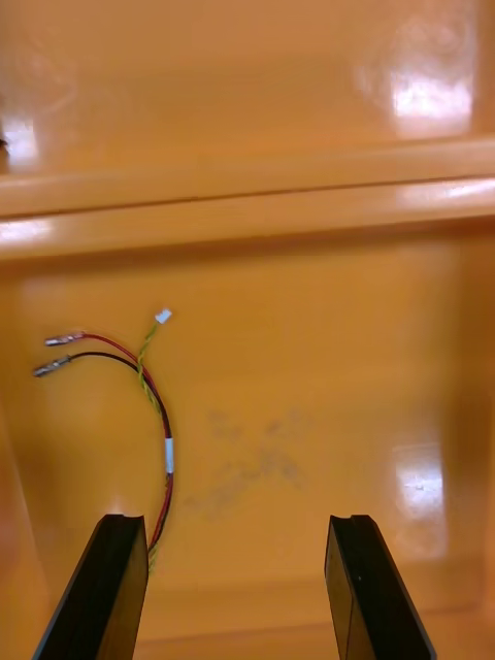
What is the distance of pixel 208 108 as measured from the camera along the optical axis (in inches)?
8.15

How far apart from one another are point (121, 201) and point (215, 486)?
18.2cm

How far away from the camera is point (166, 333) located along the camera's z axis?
23.3cm

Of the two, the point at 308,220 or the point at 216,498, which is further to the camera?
the point at 216,498

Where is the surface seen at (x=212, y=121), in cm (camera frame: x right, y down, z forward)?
(-1.3, -10.7, 20.9)

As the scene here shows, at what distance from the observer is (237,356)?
0.781 ft

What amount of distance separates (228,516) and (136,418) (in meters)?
0.089

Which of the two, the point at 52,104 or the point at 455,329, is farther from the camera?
the point at 455,329

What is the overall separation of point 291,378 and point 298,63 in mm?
169

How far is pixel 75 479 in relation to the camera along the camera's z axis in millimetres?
252

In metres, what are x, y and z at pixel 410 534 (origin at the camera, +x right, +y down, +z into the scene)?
(0.116, 0.138, 0.272)

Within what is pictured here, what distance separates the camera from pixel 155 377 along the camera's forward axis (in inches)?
9.41

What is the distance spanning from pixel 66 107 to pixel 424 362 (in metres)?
0.242

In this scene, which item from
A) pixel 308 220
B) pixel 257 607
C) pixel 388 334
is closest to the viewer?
pixel 308 220

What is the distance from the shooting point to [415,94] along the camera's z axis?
0.210 m

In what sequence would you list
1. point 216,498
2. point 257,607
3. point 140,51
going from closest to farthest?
1. point 140,51
2. point 216,498
3. point 257,607

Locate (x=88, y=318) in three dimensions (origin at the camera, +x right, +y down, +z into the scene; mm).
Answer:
(-85, -6, 229)

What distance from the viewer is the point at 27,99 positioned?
202mm

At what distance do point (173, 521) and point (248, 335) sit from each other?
0.132 m

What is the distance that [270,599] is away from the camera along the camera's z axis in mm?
279

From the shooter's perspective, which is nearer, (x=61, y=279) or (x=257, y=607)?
(x=61, y=279)

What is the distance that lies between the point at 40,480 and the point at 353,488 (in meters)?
0.198

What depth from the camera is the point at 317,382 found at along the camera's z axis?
0.244m
